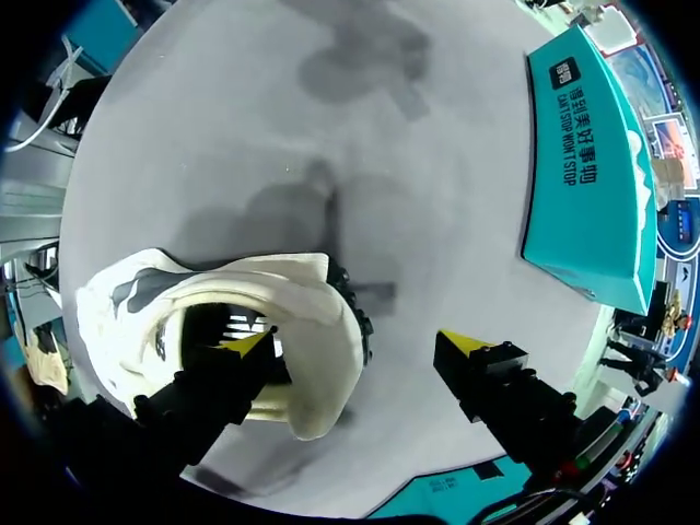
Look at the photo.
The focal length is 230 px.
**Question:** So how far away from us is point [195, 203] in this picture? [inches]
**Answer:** 6.2 inches.

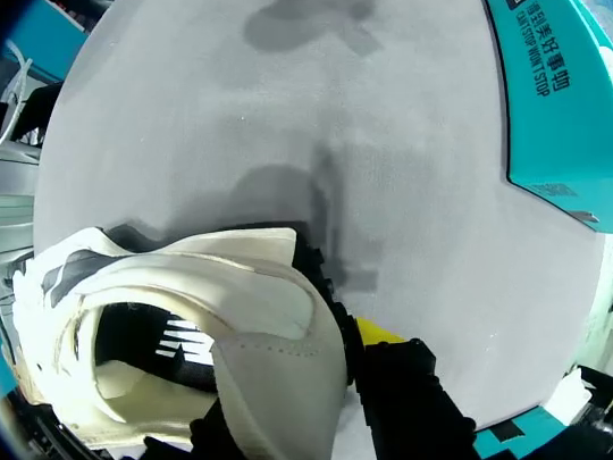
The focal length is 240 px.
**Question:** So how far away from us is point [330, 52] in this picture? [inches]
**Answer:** 6.5 inches.

